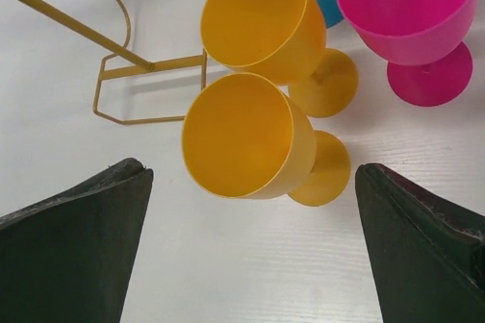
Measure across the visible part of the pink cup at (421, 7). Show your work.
True size ~ 8.1 cm
Opposite edges: (338, 0), (475, 13)
Apparent size = sqrt((475 - 338)**2 + (13 - 0)**2) = 138 px
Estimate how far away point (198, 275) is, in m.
0.442
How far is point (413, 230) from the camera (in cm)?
9.7
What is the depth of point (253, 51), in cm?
34.9
